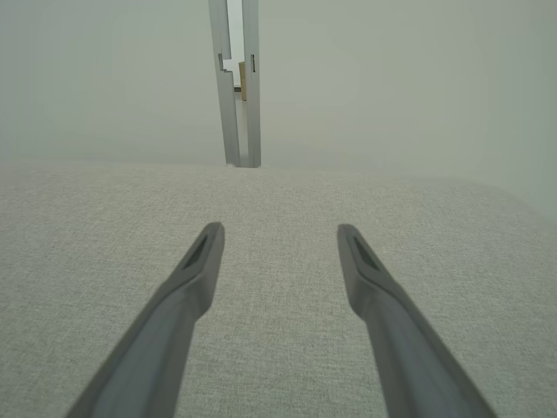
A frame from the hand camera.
The z-distance from the camera to point (x=443, y=269) is 0.259 metres.
Point (x=304, y=359) sits 0.187 metres from the camera.
The distance from the camera to point (x=155, y=136) comes out to 0.726 metres.
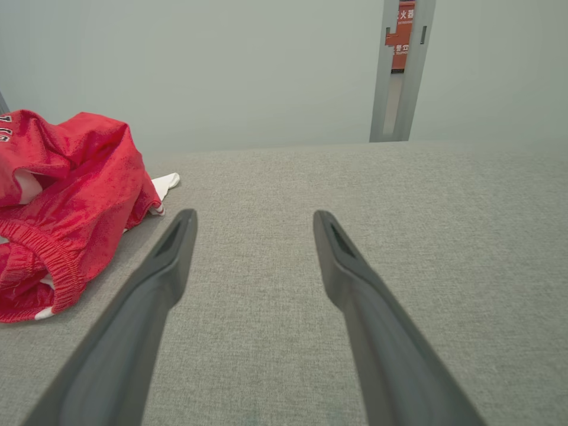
The z-distance from the camera to point (x=66, y=184) is 0.232 metres.
The red garment at pixel (x=40, y=213) sits 0.217 metres from the camera.
The distance from the camera to point (x=425, y=151) comes out to 0.415 metres.
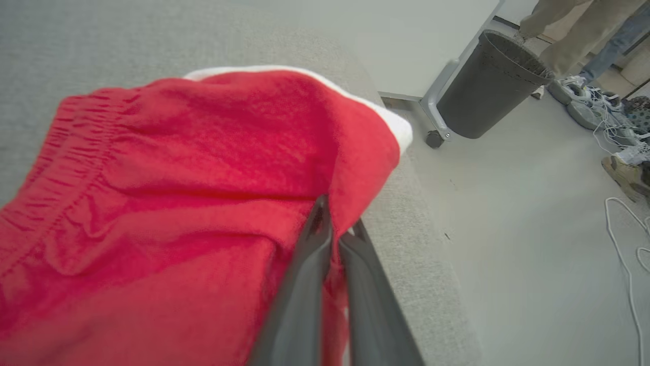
The z-distance from the camera to point (x=422, y=316) is 0.152 metres.
Point (x=399, y=58) sits 0.758 metres from the camera.
The distance from the camera to point (x=291, y=110) comes out to 0.108 metres.
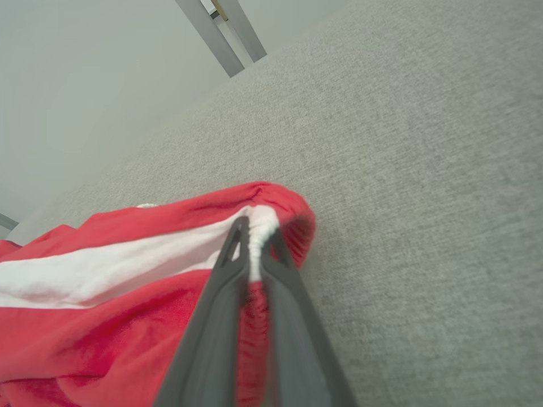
The z-distance from the camera to the white hem at pixel (x=257, y=237) is 0.087 metres.
Point (x=40, y=135) sits 0.669 metres from the camera.
The distance from the camera to point (x=51, y=37) comes out to 0.512 metres.
